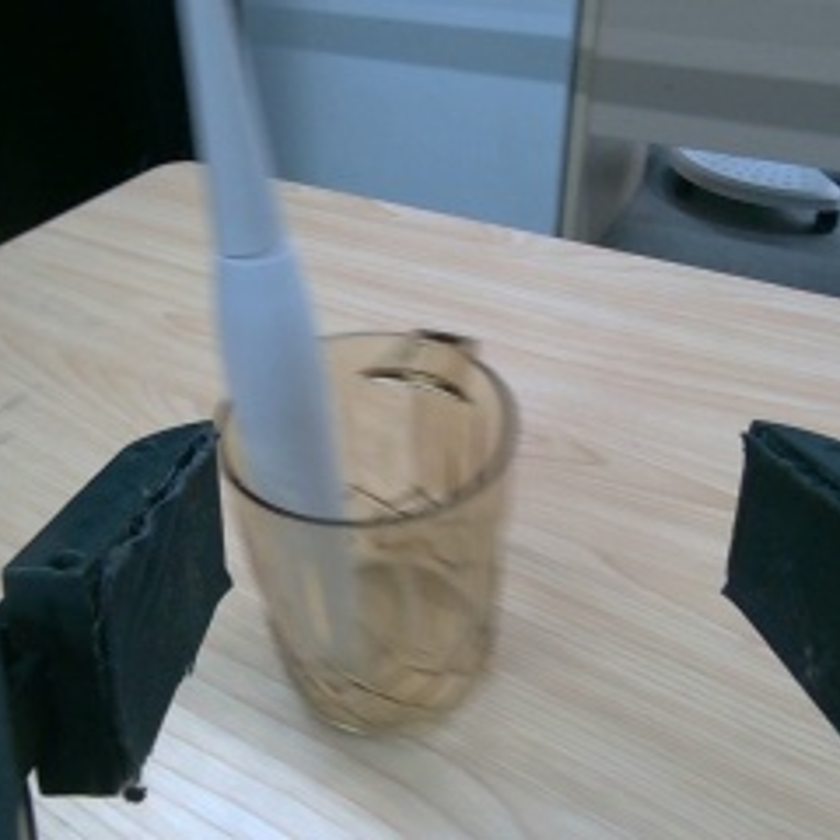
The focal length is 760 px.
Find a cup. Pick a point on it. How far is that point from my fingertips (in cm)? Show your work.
Where the fingertips would meet: at (471, 463), depth: about 11.2 cm
Cup: at (383, 656), depth: about 20.9 cm
Ahead = object depth - fingertip depth = 20.9 - 11.2 = 9.7 cm
Right of the fingertips: about -1.7 cm
Down from the fingertips: about 5.9 cm
Distance = sqrt(ahead^2 + right^2 + down^2) = sqrt(9.7^2 + (-1.7)^2 + 5.9^2) = 11.5 cm
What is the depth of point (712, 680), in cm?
24.5
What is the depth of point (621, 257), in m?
0.464
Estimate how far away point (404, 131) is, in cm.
150.3
